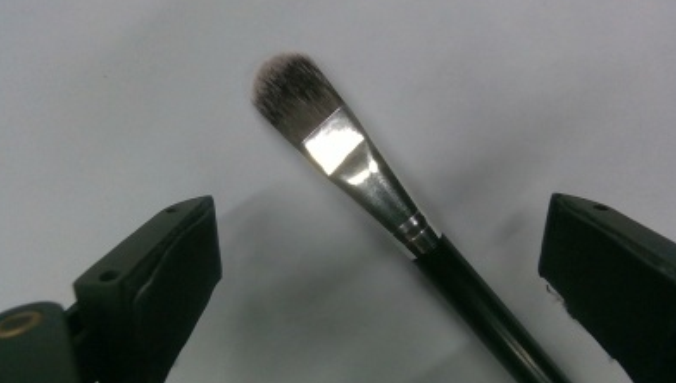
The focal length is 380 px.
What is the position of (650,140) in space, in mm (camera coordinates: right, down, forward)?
(94, -15, 110)

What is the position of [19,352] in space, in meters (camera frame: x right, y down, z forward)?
(-0.042, 0.021, 0.050)

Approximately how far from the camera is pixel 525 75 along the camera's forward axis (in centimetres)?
11.0

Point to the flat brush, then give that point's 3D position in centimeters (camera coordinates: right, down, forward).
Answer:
(383, 206), at (1.3, 0.4, 10.5)

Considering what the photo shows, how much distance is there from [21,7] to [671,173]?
0.666 feet

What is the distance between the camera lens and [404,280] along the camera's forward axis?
11.4 cm

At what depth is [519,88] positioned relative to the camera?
0.363 feet

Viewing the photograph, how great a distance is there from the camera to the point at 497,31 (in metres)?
0.11

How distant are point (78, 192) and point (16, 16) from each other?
0.06 metres

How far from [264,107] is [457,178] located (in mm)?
61

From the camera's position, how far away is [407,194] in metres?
0.11

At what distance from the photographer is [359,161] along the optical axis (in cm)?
10.7

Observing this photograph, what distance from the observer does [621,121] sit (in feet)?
0.36

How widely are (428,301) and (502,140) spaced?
5.3 centimetres

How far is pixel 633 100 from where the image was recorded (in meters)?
0.11
